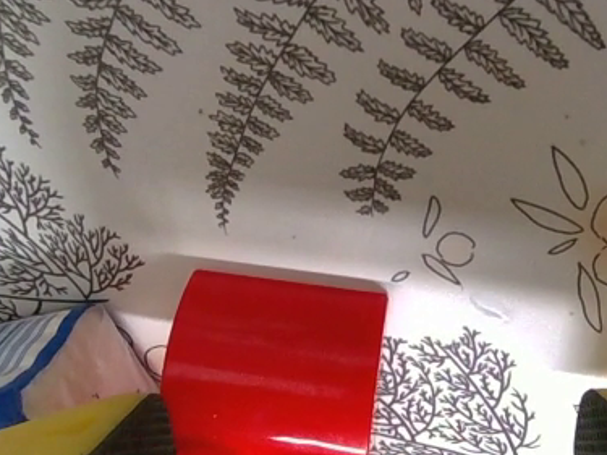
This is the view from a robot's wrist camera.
The red lego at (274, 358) is the target. How far do I shift sideways and vertically to align? (Unit: millimeters)
Answer: Move the gripper 14 millimetres to the left and 10 millimetres up.
How far is the red lego from me, looking through this camera? (Unit: millimeters)
Answer: About 91 millimetres.
